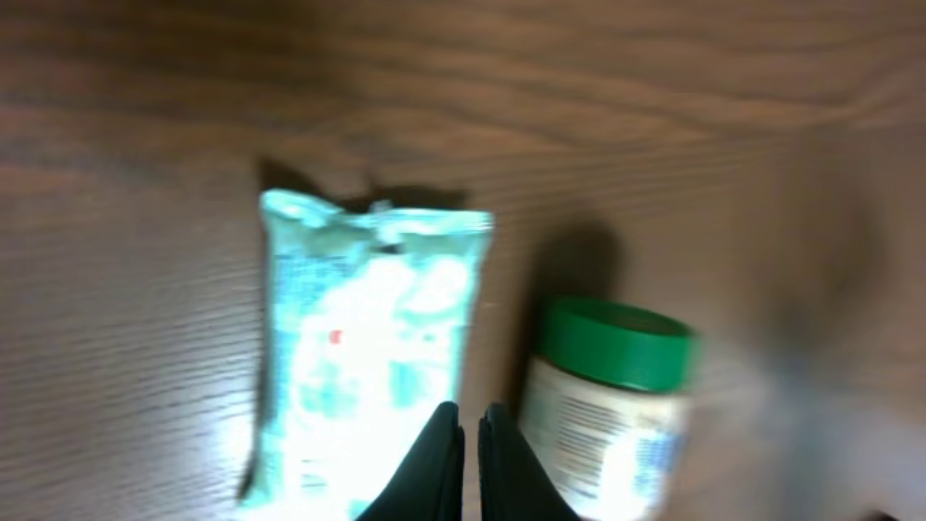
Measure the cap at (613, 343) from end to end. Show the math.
Physical size ≈ 5.9 cm
Opposite edges: (546, 329), (689, 360)
Size in the image = √((689 - 546)² + (360 - 329)²) = 146 px
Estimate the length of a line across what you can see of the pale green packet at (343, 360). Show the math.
Physical size ≈ 7.4 cm
Opposite edges: (270, 352), (458, 373)
Size in the image = √((458 - 270)² + (373 - 352)²) = 189 px
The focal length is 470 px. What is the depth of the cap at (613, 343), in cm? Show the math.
Distance from the camera = focal length × physical size / size in the image = 470 × 5.9 / 146 = 19.0 cm
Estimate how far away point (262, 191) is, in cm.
16.9
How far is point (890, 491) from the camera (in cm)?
47.2
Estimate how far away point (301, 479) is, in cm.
17.5
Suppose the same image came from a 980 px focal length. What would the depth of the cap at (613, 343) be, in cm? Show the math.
Distance from the camera = focal length × physical size / size in the image = 980 × 5.9 / 146 = 39.6 cm
